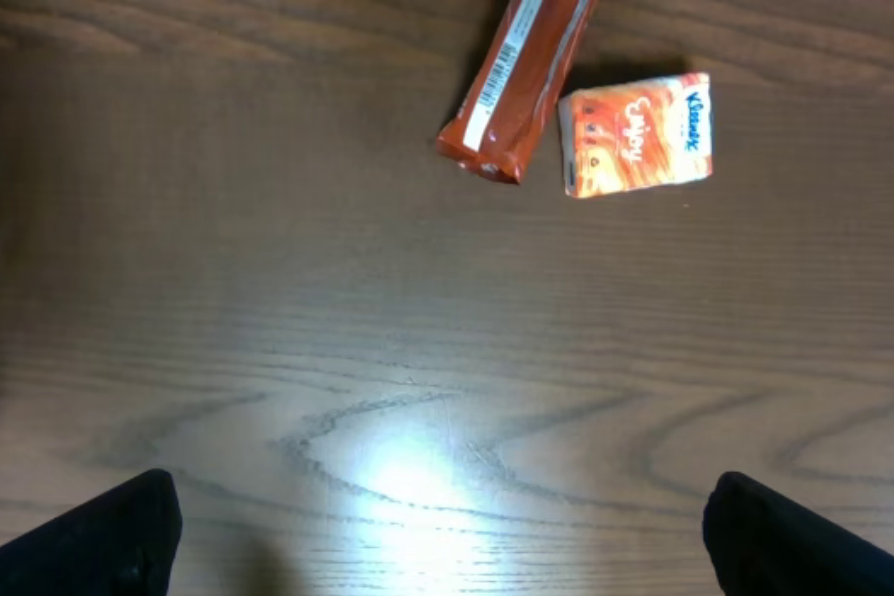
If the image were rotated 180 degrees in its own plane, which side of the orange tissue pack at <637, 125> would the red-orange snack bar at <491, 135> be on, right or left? right
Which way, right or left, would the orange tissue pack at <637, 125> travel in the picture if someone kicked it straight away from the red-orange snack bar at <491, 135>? right
